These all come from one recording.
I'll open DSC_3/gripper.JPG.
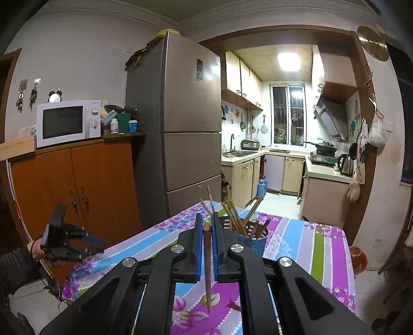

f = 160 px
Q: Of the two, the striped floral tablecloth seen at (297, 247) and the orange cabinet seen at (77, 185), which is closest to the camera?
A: The striped floral tablecloth
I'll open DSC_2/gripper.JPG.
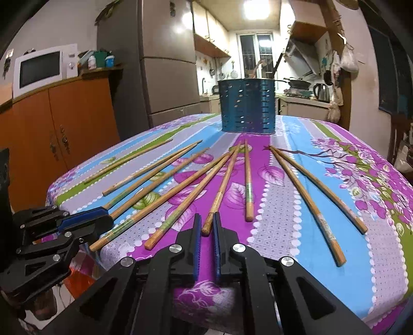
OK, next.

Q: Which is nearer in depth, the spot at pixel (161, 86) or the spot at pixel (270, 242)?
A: The spot at pixel (270, 242)
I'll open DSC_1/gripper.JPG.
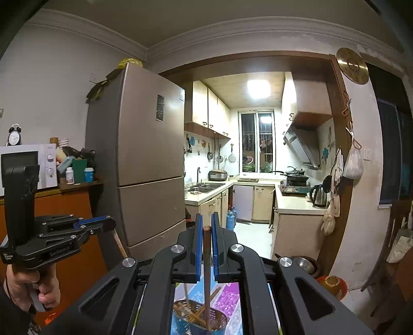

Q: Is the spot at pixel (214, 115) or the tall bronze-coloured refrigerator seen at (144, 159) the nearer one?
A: The tall bronze-coloured refrigerator seen at (144, 159)
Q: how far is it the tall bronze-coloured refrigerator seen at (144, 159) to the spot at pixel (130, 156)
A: 3.6 inches
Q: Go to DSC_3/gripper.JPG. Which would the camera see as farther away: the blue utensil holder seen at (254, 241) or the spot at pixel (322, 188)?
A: The spot at pixel (322, 188)
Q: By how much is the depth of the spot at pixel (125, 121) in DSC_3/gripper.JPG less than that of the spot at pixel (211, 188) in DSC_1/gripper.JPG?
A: 56.5 inches
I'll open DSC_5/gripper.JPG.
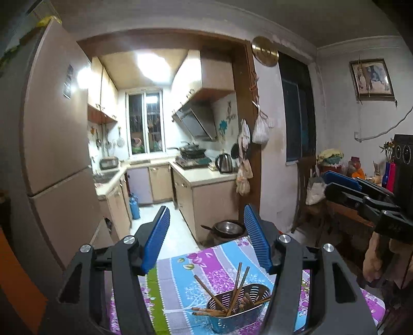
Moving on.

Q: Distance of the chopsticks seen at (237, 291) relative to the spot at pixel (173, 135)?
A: 122.8 inches
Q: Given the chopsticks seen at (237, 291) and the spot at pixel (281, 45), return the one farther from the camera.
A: The spot at pixel (281, 45)
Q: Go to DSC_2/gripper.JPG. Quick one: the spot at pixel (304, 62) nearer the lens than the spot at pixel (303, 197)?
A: Nope
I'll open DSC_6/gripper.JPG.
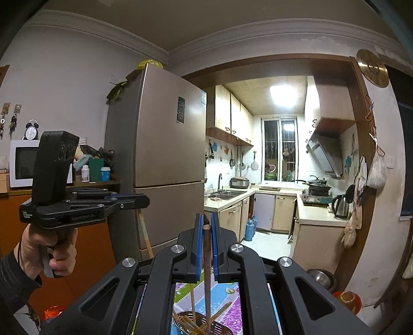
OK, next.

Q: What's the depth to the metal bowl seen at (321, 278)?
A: 34.9 inches
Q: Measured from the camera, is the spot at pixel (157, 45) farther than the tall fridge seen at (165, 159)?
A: Yep
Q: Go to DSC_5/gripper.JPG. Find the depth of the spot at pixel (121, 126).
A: 106.3 inches
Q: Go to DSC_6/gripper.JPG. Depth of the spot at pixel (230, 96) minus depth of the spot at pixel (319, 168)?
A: -13.4 inches
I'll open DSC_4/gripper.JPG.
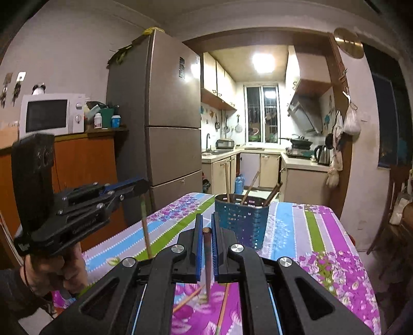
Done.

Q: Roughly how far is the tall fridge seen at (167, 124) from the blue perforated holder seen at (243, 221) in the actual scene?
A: 30.2 inches
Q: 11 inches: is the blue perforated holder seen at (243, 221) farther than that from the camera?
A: Yep
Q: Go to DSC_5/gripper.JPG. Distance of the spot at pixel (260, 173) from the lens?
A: 53.7 inches
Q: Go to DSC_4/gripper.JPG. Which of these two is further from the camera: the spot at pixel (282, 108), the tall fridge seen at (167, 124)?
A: The spot at pixel (282, 108)
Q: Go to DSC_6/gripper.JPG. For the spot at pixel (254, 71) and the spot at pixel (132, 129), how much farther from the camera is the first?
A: 15.1 inches
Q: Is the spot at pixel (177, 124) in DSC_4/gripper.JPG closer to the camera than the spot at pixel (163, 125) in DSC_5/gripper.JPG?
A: Yep
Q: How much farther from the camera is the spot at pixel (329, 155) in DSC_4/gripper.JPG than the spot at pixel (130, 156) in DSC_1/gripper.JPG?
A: 20.1 inches
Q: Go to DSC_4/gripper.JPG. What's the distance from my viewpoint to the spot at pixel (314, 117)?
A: 63.7 inches
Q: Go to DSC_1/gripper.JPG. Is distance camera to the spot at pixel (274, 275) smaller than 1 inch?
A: Nope
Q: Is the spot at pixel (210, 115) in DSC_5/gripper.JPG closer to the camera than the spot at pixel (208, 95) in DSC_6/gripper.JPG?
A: Nope
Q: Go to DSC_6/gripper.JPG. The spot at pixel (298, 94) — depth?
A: 73.0 inches
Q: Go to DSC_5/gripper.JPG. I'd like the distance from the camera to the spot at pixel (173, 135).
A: 123.9 inches
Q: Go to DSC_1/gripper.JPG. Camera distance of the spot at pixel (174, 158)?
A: 42.5 inches
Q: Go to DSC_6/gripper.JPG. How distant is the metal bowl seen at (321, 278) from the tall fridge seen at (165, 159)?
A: 62.3 inches
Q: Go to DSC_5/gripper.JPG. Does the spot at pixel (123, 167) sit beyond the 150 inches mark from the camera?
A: Nope
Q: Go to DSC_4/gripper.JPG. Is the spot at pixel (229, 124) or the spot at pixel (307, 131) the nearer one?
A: The spot at pixel (307, 131)
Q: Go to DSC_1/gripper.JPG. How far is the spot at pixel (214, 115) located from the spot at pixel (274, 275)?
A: 97.7 inches
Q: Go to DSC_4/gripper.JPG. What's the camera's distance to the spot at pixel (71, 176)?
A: 24.3 inches
